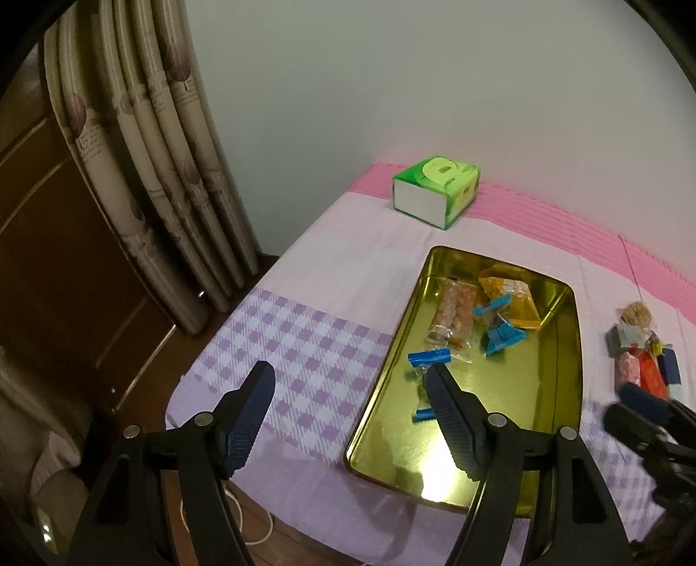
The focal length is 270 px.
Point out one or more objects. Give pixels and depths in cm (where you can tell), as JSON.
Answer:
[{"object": "orange packet", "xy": [515, 294], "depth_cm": 23.7}, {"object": "green tissue box", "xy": [437, 196], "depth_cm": 33.8}, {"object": "gold metal tray", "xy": [561, 392], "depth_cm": 18.0}, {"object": "blue-wrapped sweet", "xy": [500, 333], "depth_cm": 22.6}, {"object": "wooden door", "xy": [57, 279]}]

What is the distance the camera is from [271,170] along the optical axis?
0.69m

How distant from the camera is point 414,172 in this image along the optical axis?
1.195 ft

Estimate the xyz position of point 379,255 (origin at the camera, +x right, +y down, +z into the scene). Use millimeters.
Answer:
(40, -52, 345)

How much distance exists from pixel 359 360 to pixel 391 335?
0.04 m

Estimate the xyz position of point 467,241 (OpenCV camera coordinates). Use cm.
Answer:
(16.8, -7.5, 34.7)

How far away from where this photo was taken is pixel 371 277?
32.0 centimetres

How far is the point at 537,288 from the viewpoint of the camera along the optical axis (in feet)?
0.81

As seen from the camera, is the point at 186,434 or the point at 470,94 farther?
the point at 470,94

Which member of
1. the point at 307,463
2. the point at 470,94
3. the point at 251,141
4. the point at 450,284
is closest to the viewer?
the point at 307,463

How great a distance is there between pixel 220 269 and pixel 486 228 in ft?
2.81

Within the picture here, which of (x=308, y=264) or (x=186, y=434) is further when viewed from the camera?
(x=308, y=264)

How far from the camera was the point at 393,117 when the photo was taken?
443 millimetres

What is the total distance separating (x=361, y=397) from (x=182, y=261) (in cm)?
79.2

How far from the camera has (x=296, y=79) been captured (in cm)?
44.6

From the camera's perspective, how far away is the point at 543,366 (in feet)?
0.71

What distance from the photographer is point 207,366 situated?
25.8cm

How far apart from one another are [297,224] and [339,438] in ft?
2.36
